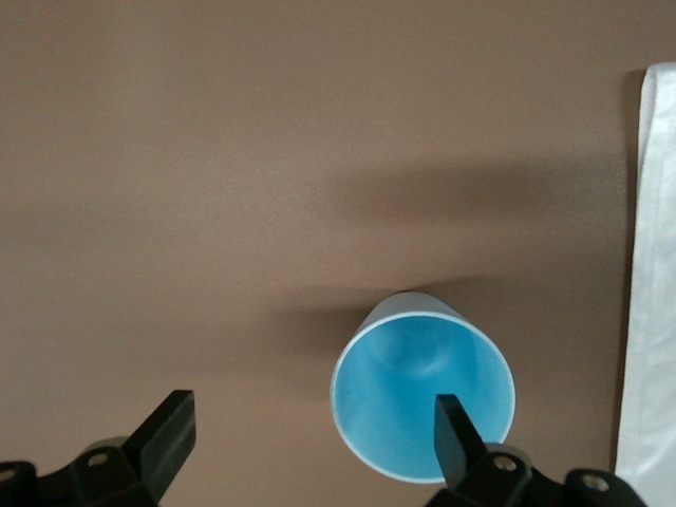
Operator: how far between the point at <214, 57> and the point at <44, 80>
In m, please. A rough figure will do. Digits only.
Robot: 0.11
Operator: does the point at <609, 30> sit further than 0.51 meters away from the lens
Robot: nope
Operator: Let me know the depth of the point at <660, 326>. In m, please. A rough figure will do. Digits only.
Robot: 0.23
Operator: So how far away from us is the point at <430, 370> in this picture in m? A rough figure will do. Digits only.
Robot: 0.25
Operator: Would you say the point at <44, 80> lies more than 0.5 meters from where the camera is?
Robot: nope
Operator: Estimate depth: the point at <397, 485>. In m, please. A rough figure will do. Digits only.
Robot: 0.27
